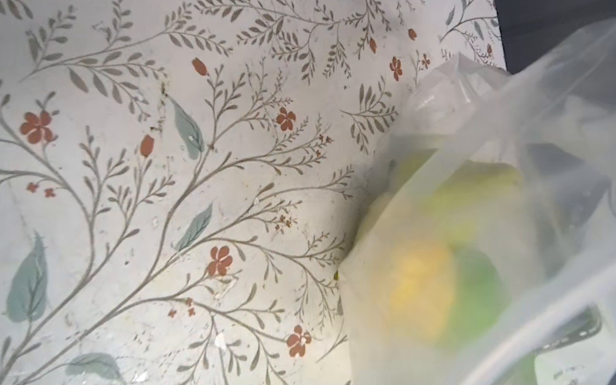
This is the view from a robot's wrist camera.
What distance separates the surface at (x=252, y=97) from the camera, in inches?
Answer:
about 10.3 in
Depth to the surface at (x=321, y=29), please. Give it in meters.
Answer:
about 0.304 m
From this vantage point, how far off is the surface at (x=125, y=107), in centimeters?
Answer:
about 20.8 cm
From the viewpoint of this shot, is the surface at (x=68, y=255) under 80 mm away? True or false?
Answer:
false
